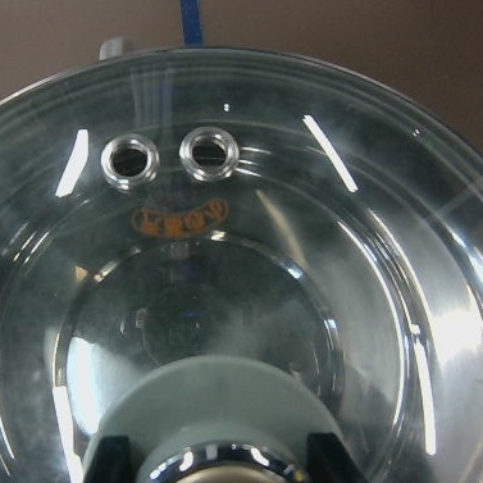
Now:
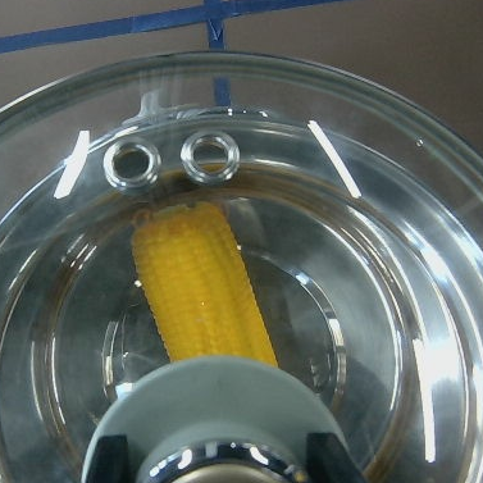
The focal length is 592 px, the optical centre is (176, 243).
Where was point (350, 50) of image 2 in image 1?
[342, 5]
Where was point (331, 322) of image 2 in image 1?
[330, 321]
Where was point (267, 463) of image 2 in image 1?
moved
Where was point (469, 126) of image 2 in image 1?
[477, 92]
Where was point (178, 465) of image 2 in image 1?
moved
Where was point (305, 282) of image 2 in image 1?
[299, 273]
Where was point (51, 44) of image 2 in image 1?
out of view
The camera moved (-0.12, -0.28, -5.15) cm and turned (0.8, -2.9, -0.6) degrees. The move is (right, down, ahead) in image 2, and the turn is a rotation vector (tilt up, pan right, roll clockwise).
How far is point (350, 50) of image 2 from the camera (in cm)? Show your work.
In image 1: (342, 5)
Lens distortion: small
With the camera's turn undone = (342, 5) rotated by (-0.8, 2.9, 0.6) degrees = (376, 13)
Parallax in y = 13 - 50 = -37 px
Pixels from centre = 13 - 243 = -230 px
Depth = (focal length × move down - pixels from centre × move ahead) / parallax = (592 × (-0.28) - (-230) × (-5.15)) / (-37) = (-165.76 - 1184.5) / (-37) = -1350.26 / (-37) = 36.5 cm
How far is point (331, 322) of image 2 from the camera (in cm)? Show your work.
In image 1: (330, 321)
Lens distortion: small
With the camera's turn undone = (330, 321) rotated by (-0.8, 2.9, 0.6) degrees = (362, 332)
Parallax in x = 362 - 331 = 31 px
Pixels from centre = 362 - 176 = 186 px
Depth = (focal length × move right - pixels from centre × move ahead) / parallax = (592 × (-0.12) - 186 × (-5.15)) / 31 = (-71.04 - (-957.9)) / 31 = 886.86 / 31 = 28.6 cm
